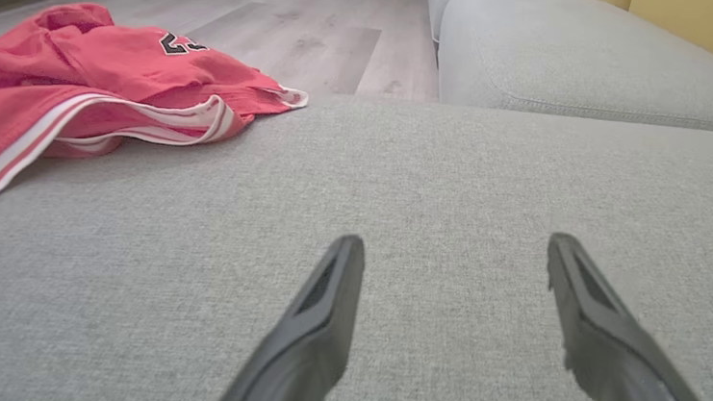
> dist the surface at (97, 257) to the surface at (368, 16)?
99.8 in
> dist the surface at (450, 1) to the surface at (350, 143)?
53.2 in
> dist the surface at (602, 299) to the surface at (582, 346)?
0.4 in
